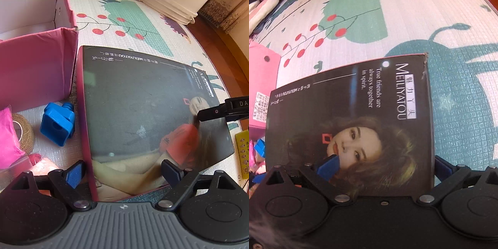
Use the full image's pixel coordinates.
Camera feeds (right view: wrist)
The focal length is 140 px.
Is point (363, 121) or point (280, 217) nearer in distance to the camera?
point (280, 217)

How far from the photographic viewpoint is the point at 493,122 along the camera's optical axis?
12.9 centimetres

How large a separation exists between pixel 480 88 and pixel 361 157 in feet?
0.54

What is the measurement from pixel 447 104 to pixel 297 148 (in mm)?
193

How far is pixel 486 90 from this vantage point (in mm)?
136

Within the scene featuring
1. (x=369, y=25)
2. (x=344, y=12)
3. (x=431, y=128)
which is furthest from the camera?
(x=344, y=12)

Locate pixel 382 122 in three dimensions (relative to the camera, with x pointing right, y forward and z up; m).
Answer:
(0.008, 0.128, 0.002)

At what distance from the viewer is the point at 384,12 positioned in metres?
0.20

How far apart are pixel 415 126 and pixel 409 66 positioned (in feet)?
0.20

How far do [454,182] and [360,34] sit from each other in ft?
0.81

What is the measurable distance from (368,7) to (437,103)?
236 millimetres

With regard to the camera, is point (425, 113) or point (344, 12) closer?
point (425, 113)

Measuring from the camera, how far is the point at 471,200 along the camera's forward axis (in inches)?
1.76

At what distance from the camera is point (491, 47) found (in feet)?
0.44

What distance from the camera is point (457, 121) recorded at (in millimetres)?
147

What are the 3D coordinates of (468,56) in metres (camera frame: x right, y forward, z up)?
(0.129, 0.148, 0.096)

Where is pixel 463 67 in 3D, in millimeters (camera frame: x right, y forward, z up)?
(117, 149, 76)

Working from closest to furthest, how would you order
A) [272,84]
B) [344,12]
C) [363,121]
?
[363,121] → [344,12] → [272,84]

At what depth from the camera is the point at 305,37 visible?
0.870 ft

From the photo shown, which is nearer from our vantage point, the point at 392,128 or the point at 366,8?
the point at 392,128

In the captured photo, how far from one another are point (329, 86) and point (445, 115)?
138mm

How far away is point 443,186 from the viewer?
0.06m

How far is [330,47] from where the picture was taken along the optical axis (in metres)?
0.23
